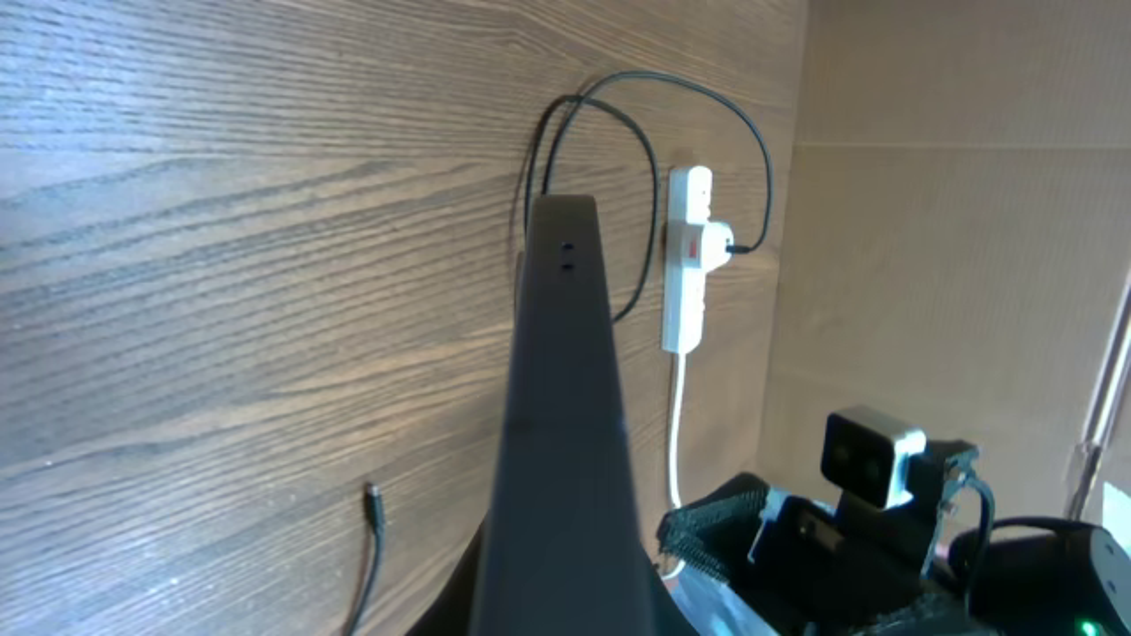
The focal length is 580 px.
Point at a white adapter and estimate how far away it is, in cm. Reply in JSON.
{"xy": [700, 237], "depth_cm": 58.8}
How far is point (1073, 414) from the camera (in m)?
0.748
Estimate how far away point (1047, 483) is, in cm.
77.7
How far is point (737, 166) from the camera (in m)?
0.748
